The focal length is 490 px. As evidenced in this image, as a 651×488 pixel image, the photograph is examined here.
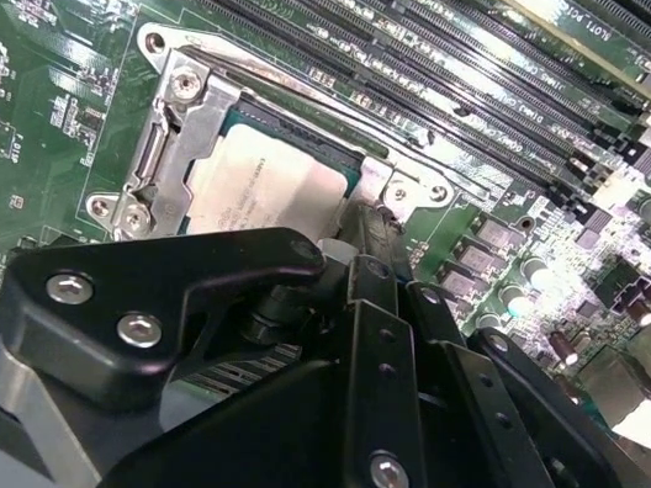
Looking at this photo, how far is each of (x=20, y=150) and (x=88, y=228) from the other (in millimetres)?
31

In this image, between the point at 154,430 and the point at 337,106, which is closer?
the point at 154,430

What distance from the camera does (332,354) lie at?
92 mm

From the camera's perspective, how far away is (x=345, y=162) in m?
0.149

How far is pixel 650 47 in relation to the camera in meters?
0.134

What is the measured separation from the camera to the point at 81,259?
0.253ft

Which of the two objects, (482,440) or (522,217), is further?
(522,217)

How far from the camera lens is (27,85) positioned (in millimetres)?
147

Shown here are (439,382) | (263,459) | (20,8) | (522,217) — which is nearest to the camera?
(263,459)

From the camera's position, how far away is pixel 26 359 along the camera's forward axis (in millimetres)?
68

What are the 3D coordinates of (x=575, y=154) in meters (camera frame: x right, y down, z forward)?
(0.076, -0.027, 0.147)

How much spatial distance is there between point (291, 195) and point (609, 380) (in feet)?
0.441

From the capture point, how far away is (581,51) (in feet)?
0.448

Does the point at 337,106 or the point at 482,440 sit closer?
the point at 482,440

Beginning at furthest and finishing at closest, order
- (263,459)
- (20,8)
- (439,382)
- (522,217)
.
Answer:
(522,217) > (20,8) > (439,382) > (263,459)

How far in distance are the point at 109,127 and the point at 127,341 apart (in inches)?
4.12

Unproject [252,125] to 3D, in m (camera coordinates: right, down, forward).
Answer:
(-0.021, -0.035, 0.144)

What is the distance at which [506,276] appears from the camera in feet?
0.562

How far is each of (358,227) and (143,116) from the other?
73 millimetres

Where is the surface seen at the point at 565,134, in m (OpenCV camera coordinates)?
(0.072, -0.033, 0.146)

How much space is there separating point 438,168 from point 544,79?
0.039m

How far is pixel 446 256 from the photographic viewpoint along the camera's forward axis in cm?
16.8

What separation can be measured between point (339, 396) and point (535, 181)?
109 mm
